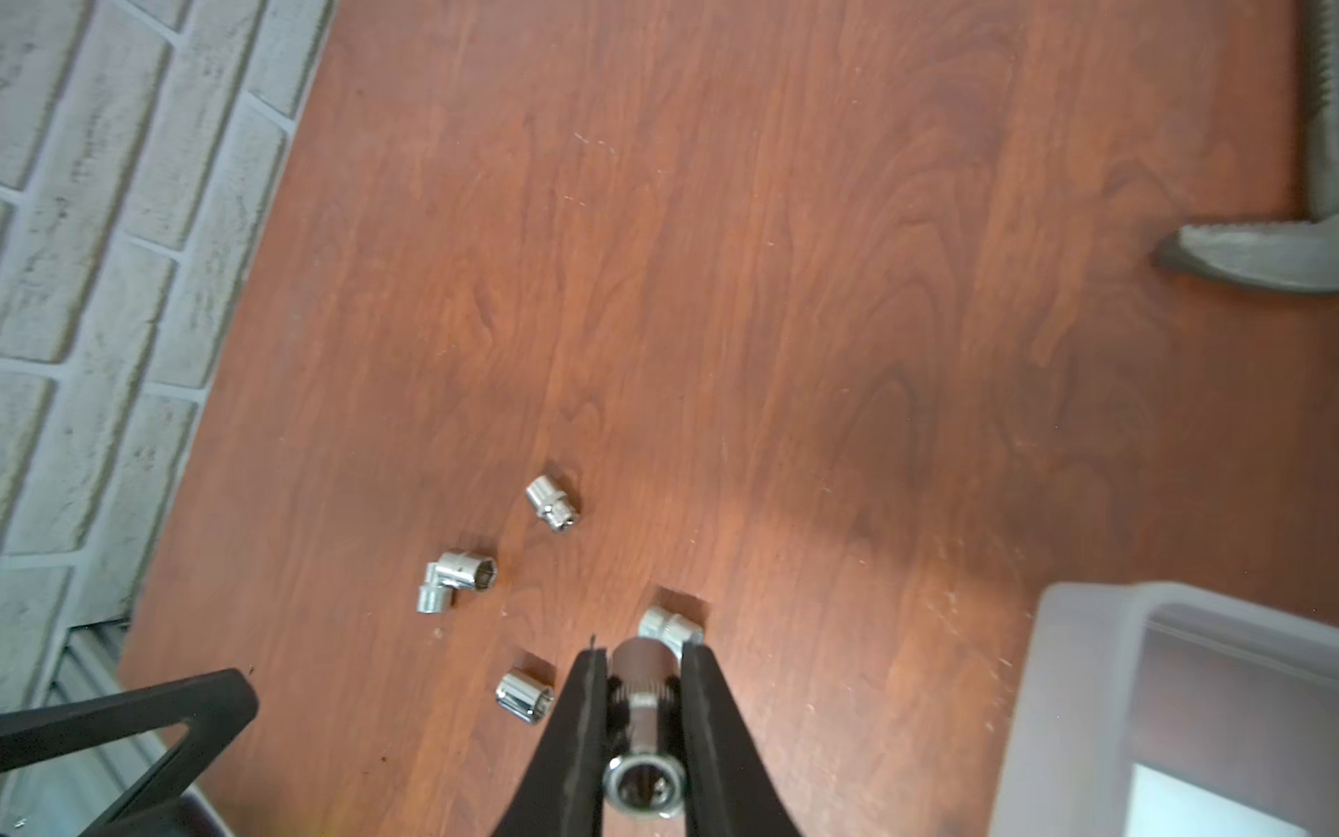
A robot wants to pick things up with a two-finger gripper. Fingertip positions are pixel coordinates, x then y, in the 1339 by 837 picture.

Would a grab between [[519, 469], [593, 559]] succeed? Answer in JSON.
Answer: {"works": true}

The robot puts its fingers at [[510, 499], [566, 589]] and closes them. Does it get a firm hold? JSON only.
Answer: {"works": false, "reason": "misses"}

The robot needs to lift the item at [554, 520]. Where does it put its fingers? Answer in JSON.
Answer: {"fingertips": [[538, 531], [582, 475]]}

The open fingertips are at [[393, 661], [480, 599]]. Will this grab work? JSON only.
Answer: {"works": false, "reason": "finger_hits_object"}

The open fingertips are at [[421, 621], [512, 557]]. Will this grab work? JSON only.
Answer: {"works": true}

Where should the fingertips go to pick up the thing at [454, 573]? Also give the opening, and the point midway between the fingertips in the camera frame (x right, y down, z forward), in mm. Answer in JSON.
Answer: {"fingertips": [[452, 534], [471, 617]], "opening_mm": 44, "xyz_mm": [-103, 84, 259]}

